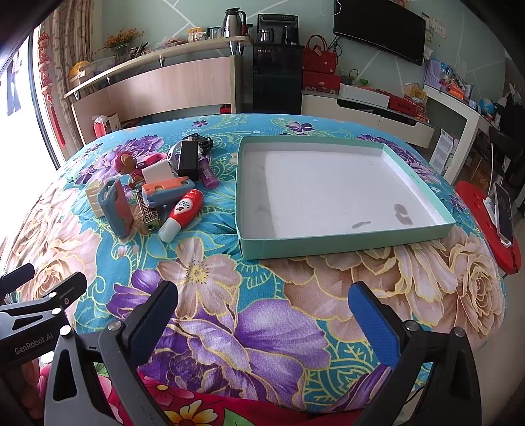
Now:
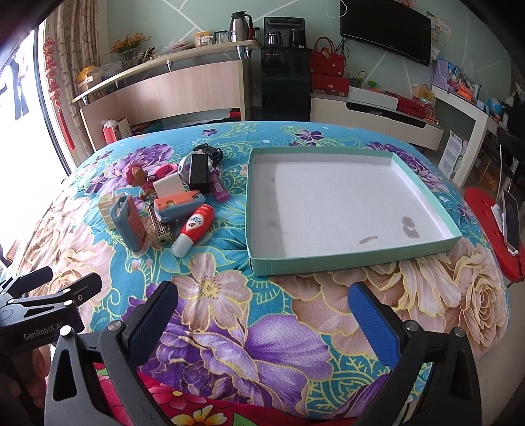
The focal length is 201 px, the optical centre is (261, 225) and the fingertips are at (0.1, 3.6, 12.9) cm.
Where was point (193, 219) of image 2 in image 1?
[181, 203]
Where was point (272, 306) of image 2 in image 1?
[263, 290]
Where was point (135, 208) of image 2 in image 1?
[123, 194]
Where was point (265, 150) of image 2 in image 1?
[255, 138]
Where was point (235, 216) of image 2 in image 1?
[225, 202]
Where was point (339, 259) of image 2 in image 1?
[332, 241]
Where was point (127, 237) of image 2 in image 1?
[114, 223]
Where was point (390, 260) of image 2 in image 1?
[384, 244]
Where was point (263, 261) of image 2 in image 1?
[254, 241]
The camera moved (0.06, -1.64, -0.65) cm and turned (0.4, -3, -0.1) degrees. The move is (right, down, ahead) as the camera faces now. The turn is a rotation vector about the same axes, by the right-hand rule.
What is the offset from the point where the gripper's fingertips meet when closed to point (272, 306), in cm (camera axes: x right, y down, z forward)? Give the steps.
Match in image 1: (263, 290)
Lens distortion: too large to triangulate
Estimated depth ≈ 17.5 cm
Right of the camera ≈ 1.0 cm
Down from the camera ≈ 7.5 cm
Offset = (right, down, depth) - fingertips = (1.0, 7.5, 17.5) - (0.1, 3.6, 12.9) = (0.9, 3.9, 4.6) cm
If I closed now, would that point be between the fingertips? no
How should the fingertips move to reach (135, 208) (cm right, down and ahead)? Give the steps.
Match in image 1: (123, 194)
Lens distortion: too large to triangulate
Estimated depth ≈ 20.9 cm
Right of the camera ≈ -15.3 cm
Down from the camera ≈ -2.1 cm
Offset = (right, down, depth) - fingertips = (-15.3, -2.1, 20.9) - (0.1, 3.6, 12.9) = (-15.4, -5.7, 8.0) cm
If I closed now, would that point be between the fingertips? no
